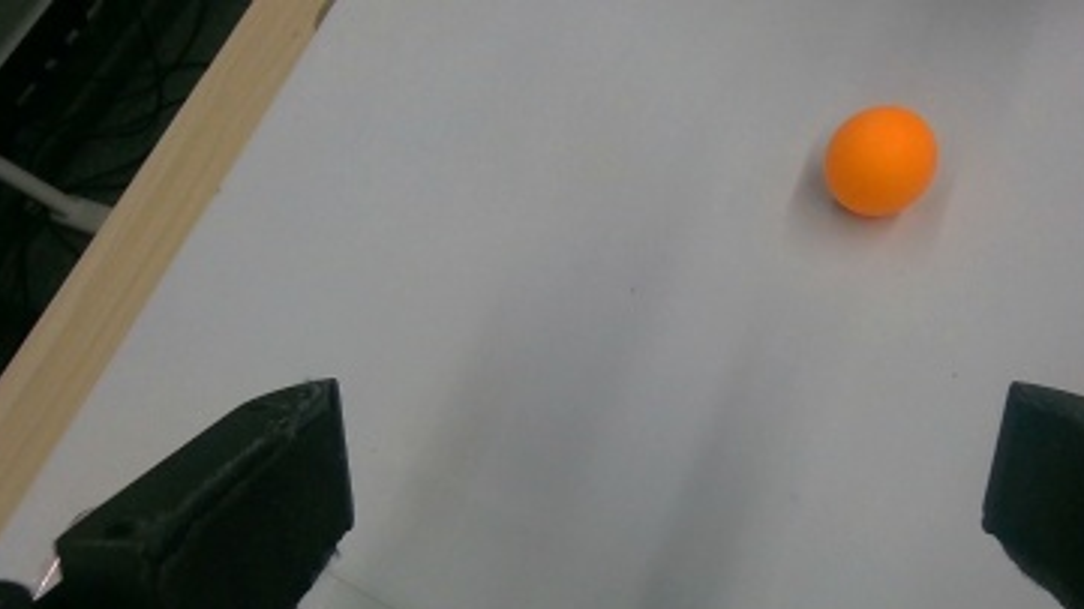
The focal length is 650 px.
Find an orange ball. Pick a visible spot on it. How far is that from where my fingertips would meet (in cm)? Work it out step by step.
Where the fingertips would meet: at (665, 403), depth ≈ 11.4 cm
Orange ball: at (881, 157), depth ≈ 23.3 cm
Ahead = object depth − fingertip depth = 23.3 − 11.4 = 11.9 cm
Right of the fingertips ≈ 8.8 cm
Down from the fingertips ≈ -8.0 cm
Distance = √(ahead² + right² + down²) = √(11.9² + 8.8² + (-8.0)²) = 16.8 cm
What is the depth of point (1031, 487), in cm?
7.2
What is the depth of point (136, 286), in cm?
36.7
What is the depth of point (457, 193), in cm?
31.7
